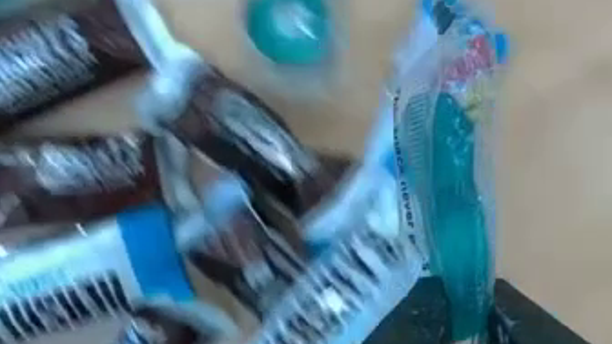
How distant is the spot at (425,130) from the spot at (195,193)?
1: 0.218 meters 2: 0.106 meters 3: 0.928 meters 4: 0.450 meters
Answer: 2
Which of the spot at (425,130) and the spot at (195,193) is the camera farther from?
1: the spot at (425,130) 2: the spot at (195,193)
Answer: 2
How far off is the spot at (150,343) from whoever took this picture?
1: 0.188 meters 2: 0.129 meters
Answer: 1
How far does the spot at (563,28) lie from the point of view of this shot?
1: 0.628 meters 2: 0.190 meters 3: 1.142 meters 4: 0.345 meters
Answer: 2
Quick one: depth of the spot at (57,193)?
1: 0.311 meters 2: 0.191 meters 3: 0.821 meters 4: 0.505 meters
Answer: 2
